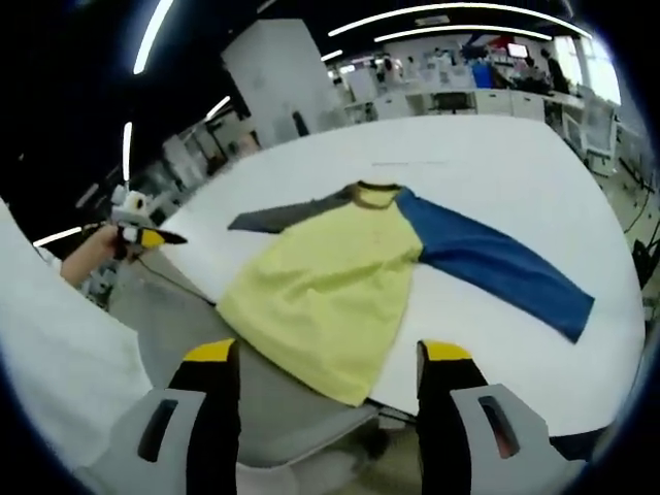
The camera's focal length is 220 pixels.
If you stretched a string from the spot at pixel (496, 142) straight to the spot at pixel (278, 66), how long would it be in cm? Number only.
Answer: 317
From where this photo was taken, how far away is the spot at pixel (278, 66) in cm? Number only.
Answer: 231
What depth would a depth sensor at the camera report for the spot at pixel (475, 193) in cm? Number only.
Answer: 38
Say the depth of the spot at pixel (381, 278). (in cm) Number only.
Answer: 31
Can you estimate how far the spot at pixel (381, 278) is from the spot at pixel (146, 184) in cm? Number only.
Answer: 573
